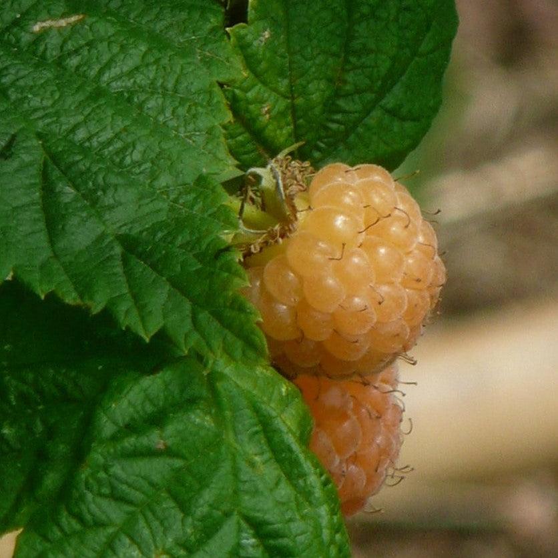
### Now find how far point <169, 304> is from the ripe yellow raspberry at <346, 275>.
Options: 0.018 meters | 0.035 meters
0.018 meters

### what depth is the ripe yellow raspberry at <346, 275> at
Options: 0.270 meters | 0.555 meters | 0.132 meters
0.132 meters

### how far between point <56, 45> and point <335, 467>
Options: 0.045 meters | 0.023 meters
0.045 meters

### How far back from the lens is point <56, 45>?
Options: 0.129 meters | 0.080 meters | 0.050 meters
0.129 meters

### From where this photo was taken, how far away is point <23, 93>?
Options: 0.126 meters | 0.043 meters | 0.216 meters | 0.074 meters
0.126 meters

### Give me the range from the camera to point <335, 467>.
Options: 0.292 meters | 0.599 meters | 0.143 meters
0.143 meters

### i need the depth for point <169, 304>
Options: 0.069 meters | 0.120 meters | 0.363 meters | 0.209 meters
0.120 meters

